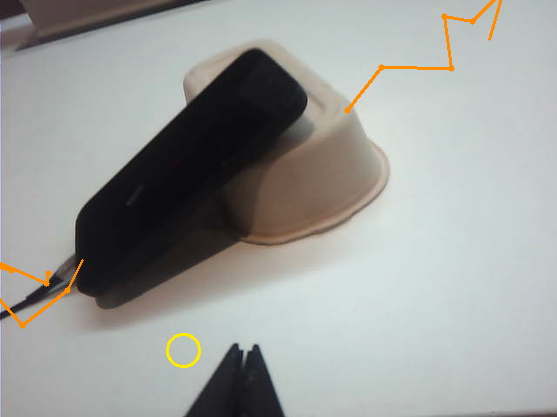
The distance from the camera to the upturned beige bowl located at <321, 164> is 21.2 cm.
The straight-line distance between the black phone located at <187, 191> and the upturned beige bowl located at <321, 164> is 7.2 cm.
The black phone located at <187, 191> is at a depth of 20.3 cm.
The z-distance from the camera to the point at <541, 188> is 21.2 cm.
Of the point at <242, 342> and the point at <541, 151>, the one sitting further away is the point at <541, 151>.
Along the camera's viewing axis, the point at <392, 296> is 18.9 cm out.
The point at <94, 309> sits 22.7 cm from the camera.
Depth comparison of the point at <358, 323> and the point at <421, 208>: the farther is the point at <421, 208>.
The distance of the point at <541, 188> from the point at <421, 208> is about 6.2 cm.
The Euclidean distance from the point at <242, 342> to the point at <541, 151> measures 19.9 cm.
